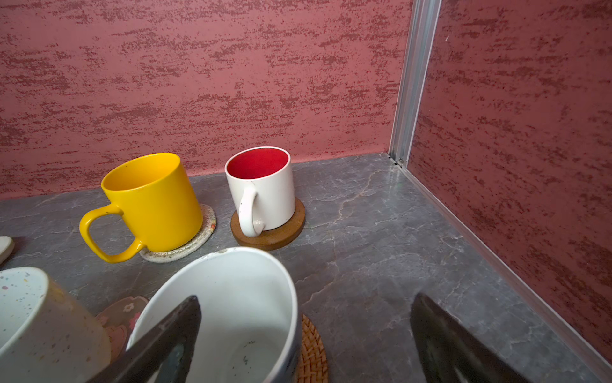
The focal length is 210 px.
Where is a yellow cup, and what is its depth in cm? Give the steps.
Location: (147, 188)
Opposite edges: (119, 166), (152, 251)
Span in the image = √((152 − 119)² + (251 − 166)²) = 91 px
Physical span ≈ 10.5 cm
Depth = focal length × physical span / span in the image = 210 × 10.5 / 91 = 24.2 cm
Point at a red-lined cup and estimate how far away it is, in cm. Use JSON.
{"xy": [258, 170], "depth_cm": 31.5}
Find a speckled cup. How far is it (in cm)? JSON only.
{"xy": [54, 341], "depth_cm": 13.5}
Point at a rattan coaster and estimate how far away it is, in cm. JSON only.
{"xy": [313, 361], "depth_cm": 17.8}
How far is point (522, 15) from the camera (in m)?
0.244
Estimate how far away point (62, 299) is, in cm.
15.0
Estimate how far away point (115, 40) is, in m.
0.340
